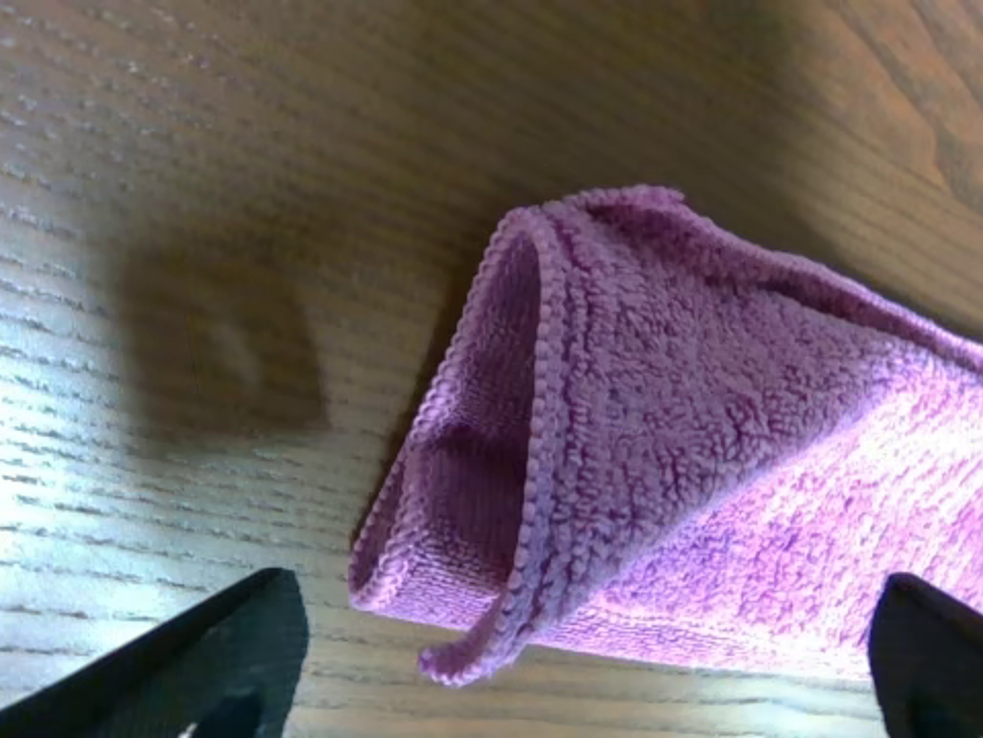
The lateral shift required before the jaws line up with the purple cloth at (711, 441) is 0.022 m right.
In the camera picture, the vertical way to aim at the purple cloth is up.
The forward distance from the fingertips along the gripper's axis to the purple cloth is 0.024 m.
